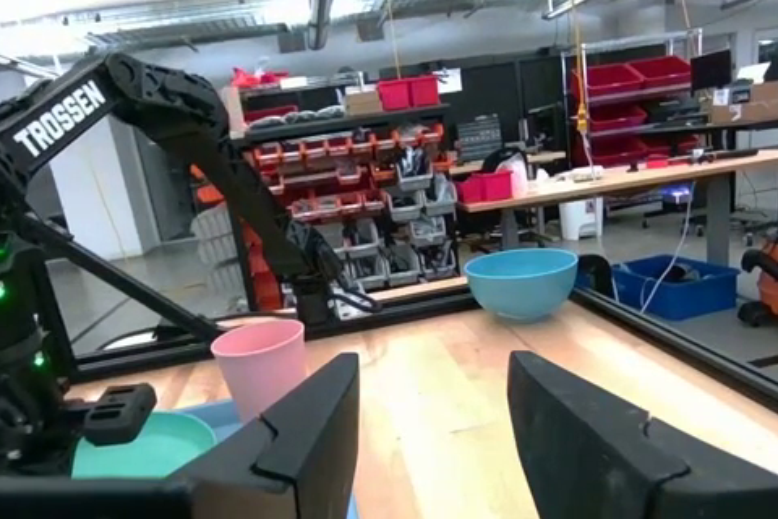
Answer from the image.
The blue bowl at 521,283 — how wide is it in reality?
(A) 0.136m
(B) 0.263m
=> (A)
closer to camera: the blue bowl at 521,283 or the pink cup at 261,359?
(A) the blue bowl
(B) the pink cup
=> (B)
Determine the distance from the pink cup at 261,359 to the blue bowl at 521,283.
(A) 0.768m
(B) 0.353m
=> (B)
